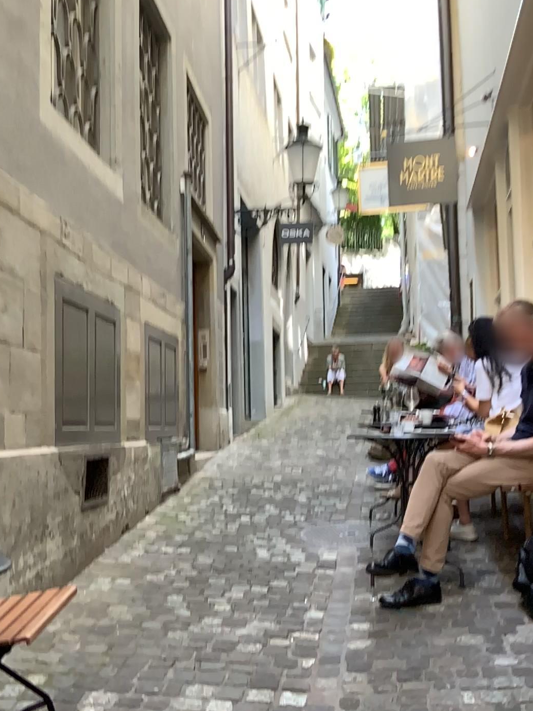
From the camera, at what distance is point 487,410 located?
4.79 metres

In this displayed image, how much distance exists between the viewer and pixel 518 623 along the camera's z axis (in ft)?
11.0

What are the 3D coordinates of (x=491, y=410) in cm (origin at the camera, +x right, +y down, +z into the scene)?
(130, 32, 475)

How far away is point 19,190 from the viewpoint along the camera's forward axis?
3.72 meters

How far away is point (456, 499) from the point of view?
3.76 meters

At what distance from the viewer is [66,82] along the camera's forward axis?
460 centimetres

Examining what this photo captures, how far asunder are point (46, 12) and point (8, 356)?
1.86m

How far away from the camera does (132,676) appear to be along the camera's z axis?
2.98m

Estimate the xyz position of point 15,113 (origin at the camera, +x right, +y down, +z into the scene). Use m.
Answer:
(-1.15, -1.11, 3.80)

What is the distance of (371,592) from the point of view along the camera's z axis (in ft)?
12.7

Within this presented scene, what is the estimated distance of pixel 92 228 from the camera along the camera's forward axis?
487cm

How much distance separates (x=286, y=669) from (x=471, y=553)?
172cm

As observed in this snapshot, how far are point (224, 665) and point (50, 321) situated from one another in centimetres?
189

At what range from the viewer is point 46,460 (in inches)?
156

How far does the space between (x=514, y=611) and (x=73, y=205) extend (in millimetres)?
3049

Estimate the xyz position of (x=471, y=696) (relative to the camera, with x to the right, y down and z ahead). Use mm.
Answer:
(684, 1135, 2724)
